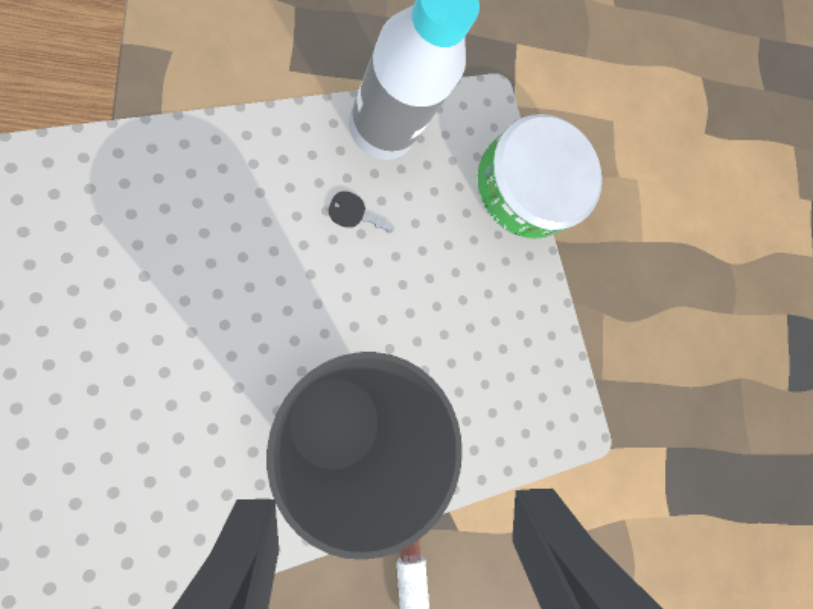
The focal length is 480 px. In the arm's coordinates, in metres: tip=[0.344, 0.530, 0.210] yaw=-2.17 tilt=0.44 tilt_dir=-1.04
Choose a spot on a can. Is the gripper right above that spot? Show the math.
Can: pixel (539, 177)
Where the gripper would land: (320, 431)
Gap right in the image ≈ 0.152 m
Gap up in the image ≈ 0.166 m
Image right, in the arm's axes = (cos(yaw), sin(yaw)) = (cos(-2.17), sin(-2.17)) = (-0.564, -0.826)
Image up, in the arm's axes = (-sin(yaw), cos(yaw)) = (0.826, -0.564)
Move = gap right × image right + gap up × image up = 0.152 × (-0.564, -0.826) + 0.166 × (0.826, -0.564) = (0.051, -0.219) m
New position = tip + move = (0.344, 0.530) + (0.051, -0.219) = (0.395, 0.311) m
Distance to move = √(0.051² + (-0.219)²) = 0.225 m
Lined up (within 0.02 m)? 0.225 ≥ 0.02, so no
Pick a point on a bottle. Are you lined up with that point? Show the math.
Bottle: pixel (413, 67)
Where the gripper would land: (320, 431)
Gap right in the image ≈ 0.041 m
Gap up in the image ≈ 0.196 m
Image right, in the arm's axes = (cos(yaw), sin(yaw)) = (cos(-2.17), sin(-2.17)) = (-0.564, -0.826)
Image up, in the arm's axes = (-sin(yaw), cos(yaw)) = (0.826, -0.564)
Move = gap right × image right + gap up × image up = 0.041 × (-0.564, -0.826) + 0.196 × (0.826, -0.564) = (0.139, -0.144) m
New position = tip + move = (0.344, 0.530) + (0.139, -0.144) = (0.483, 0.386) m
Distance to move = √(0.139² + (-0.144)²) = 0.200 m
Lined up (within 0.02 m)? 0.200 ≥ 0.02, so no
